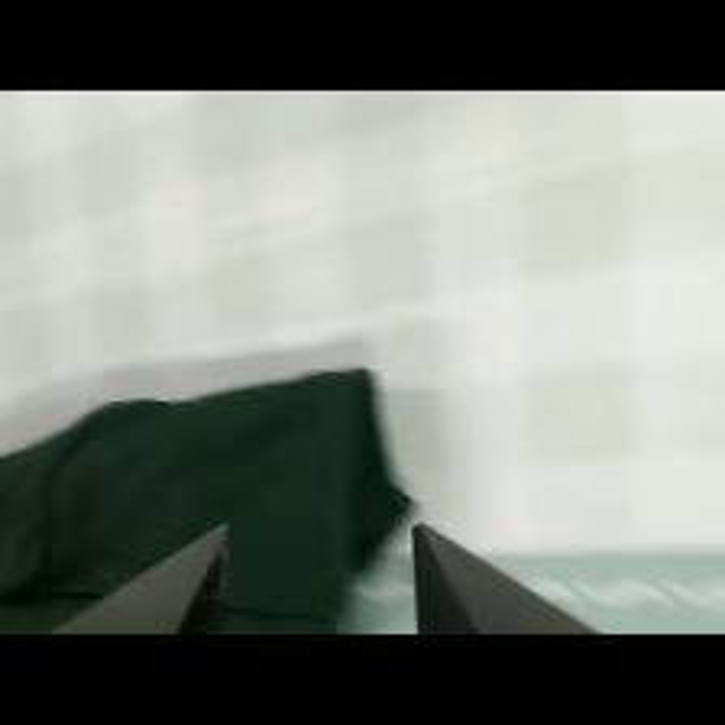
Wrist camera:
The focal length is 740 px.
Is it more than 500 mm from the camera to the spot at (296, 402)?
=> no
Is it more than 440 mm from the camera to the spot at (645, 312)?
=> no
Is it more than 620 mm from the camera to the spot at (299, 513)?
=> no
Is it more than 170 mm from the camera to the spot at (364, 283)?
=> yes
